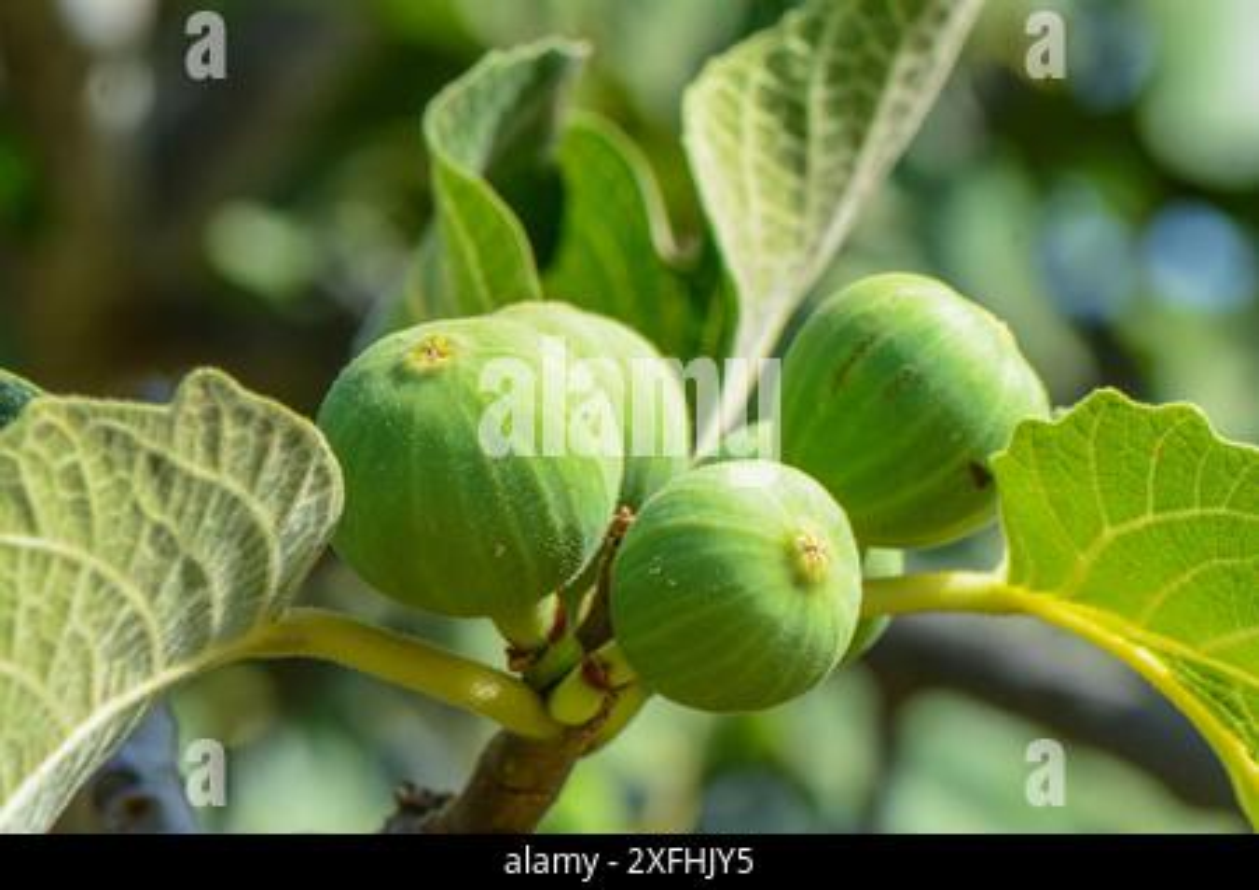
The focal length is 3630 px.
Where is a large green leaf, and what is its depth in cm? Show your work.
Location: (477, 174)
Endpoints: (449, 314), (527, 46)
Apparent size = sqrt((527 - 449)^2 + (314 - 46)^2) = 279 px
Physical size: about 4.1 cm
Depth = focal length * physical size / apparent size = 3630 * 4.1 / 279 = 53.3 cm
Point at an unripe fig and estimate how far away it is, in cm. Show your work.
Location: (465, 471)
Endpoints: (393, 334), (527, 642)
Apparent size = sqrt((527 - 393)^2 + (642 - 334)^2) = 336 px
Physical size: about 4.0 cm
Depth = focal length * physical size / apparent size = 3630 * 4.0 / 336 = 43.2 cm
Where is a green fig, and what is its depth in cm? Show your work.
Location: (905, 407)
Endpoints: (882, 275), (930, 544)
Apparent size = sqrt((930 - 882)^2 + (544 - 275)^2) = 273 px
Physical size: about 3.5 cm
Depth = focal length * physical size / apparent size = 3630 * 3.5 / 273 = 46.5 cm
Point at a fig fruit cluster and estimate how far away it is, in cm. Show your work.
Location: (678, 521)
Endpoints: (348, 499), (1047, 410)
Apparent size = sqrt((1047 - 348)^2 + (499 - 410)^2) = 705 px
Physical size: about 8.5 cm
Depth = focal length * physical size / apparent size = 3630 * 8.5 / 705 = 43.8 cm
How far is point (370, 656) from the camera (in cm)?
45.0
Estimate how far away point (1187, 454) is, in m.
0.455
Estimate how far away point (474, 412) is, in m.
0.430
